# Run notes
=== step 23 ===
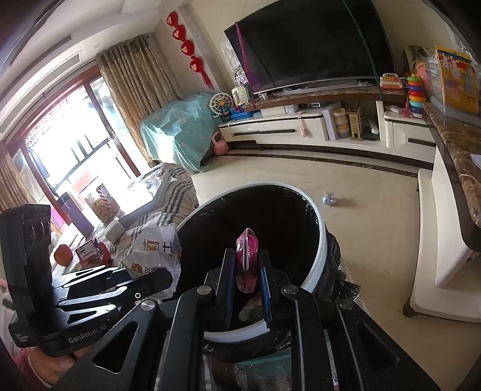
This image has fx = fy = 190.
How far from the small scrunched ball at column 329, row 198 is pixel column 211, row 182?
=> 1.02 meters
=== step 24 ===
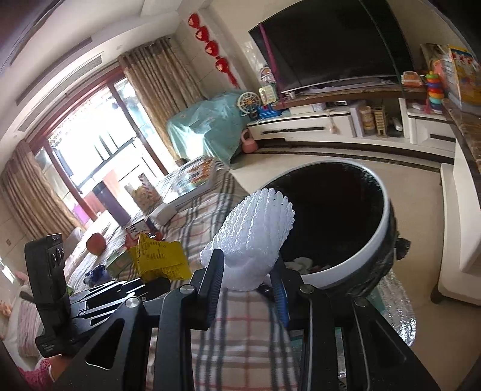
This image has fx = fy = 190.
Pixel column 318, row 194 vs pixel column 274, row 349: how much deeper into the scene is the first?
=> 0.15 meters
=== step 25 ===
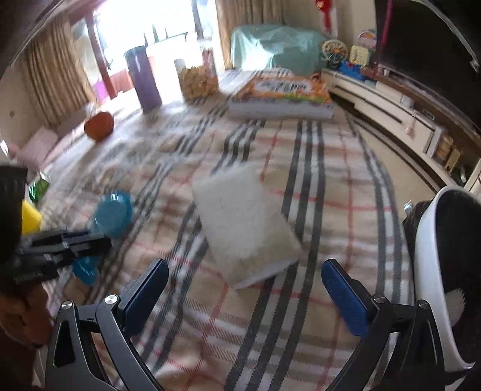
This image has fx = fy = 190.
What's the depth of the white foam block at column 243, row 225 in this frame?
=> 0.11 meters
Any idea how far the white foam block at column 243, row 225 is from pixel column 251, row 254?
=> 0.02 meters
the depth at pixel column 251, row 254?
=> 0.10 meters
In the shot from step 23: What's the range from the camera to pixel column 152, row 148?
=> 2.11 meters
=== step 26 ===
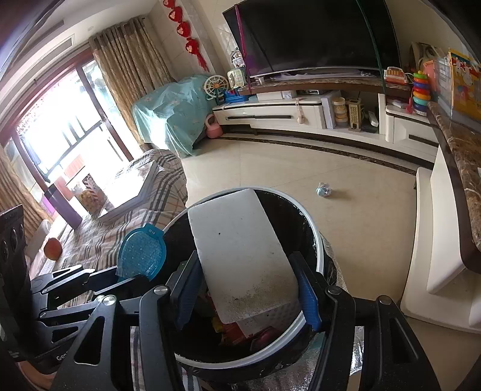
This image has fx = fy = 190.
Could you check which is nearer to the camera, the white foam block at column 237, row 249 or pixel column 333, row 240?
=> the white foam block at column 237, row 249
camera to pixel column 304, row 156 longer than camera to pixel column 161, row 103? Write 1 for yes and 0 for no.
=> 0
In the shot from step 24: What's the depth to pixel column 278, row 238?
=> 0.12 meters
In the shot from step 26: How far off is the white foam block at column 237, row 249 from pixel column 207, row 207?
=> 0.04 meters
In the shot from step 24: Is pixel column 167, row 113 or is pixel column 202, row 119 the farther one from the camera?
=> pixel column 167, row 113
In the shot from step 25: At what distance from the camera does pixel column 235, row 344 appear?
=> 0.09 meters
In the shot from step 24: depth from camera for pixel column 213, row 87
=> 2.29 meters
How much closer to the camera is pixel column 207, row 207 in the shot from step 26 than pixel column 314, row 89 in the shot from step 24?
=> 1.07 meters
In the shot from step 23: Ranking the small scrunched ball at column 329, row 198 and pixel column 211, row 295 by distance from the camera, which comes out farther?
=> the small scrunched ball at column 329, row 198
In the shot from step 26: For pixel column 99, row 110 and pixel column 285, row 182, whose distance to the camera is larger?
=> pixel column 99, row 110
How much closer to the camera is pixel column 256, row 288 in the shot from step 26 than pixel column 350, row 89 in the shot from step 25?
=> 1.00 meters
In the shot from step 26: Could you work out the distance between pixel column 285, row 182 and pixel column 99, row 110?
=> 2.59 meters
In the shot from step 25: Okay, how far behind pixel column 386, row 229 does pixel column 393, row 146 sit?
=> 0.81 meters
